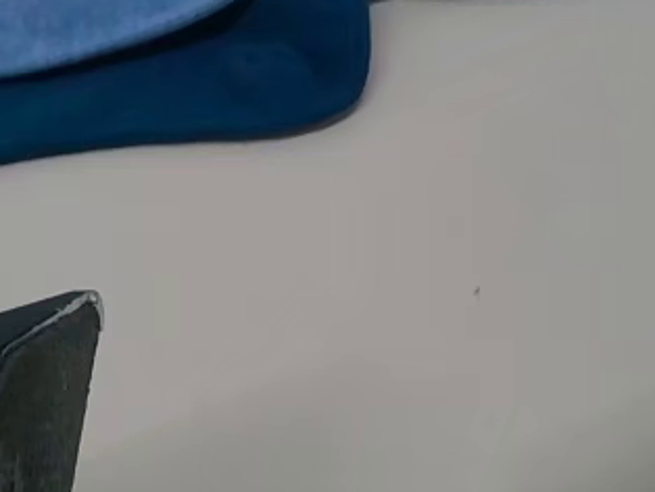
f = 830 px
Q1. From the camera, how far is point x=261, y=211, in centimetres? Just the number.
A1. 18.0

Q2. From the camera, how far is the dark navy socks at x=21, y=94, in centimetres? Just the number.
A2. 20.9

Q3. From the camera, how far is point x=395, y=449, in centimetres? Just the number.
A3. 13.7

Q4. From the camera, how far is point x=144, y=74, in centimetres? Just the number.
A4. 21.2

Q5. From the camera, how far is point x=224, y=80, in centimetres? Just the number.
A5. 20.6

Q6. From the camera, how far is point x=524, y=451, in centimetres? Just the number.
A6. 13.4

